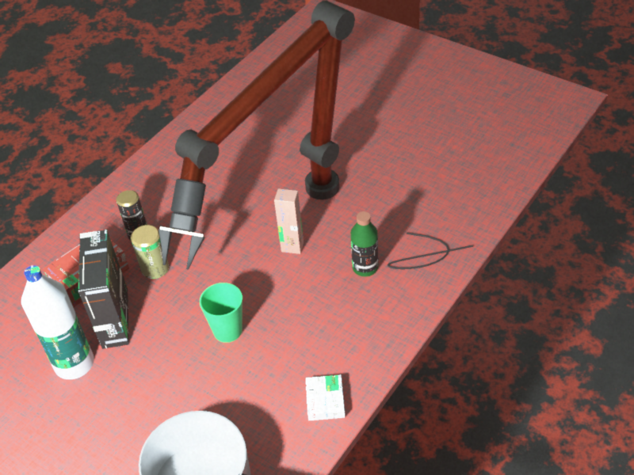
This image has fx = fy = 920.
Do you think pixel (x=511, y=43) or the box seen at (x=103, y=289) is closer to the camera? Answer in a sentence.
Of the two, pixel (x=511, y=43) and the box seen at (x=103, y=289), the one nearest the camera is the box seen at (x=103, y=289).
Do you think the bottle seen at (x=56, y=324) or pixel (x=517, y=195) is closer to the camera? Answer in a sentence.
Of the two, the bottle seen at (x=56, y=324) and pixel (x=517, y=195), the one nearest the camera is the bottle seen at (x=56, y=324).
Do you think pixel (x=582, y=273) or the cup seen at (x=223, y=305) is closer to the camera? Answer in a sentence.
Of the two, pixel (x=582, y=273) and the cup seen at (x=223, y=305), the one nearest the camera is the cup seen at (x=223, y=305).
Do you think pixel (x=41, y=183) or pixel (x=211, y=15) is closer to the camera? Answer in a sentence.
Of the two, pixel (x=41, y=183) and pixel (x=211, y=15), the one nearest the camera is pixel (x=41, y=183).
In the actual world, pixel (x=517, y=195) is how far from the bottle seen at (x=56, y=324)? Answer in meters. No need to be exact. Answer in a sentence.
From pixel (x=517, y=195) to the bottle seen at (x=56, y=324) it is 1.1 m.
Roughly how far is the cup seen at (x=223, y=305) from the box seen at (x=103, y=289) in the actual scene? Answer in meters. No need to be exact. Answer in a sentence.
The Euclidean distance from the cup seen at (x=223, y=305) to the box seen at (x=103, y=289) measures 0.3 m.
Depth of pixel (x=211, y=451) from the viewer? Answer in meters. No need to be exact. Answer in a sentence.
From the viewpoint of this photo, pixel (x=211, y=451) is 1.8 m away.
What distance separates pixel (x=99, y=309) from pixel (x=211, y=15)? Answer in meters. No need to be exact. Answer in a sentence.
The segment joining pixel (x=99, y=309) and pixel (x=211, y=15) has a length of 2.7 m.
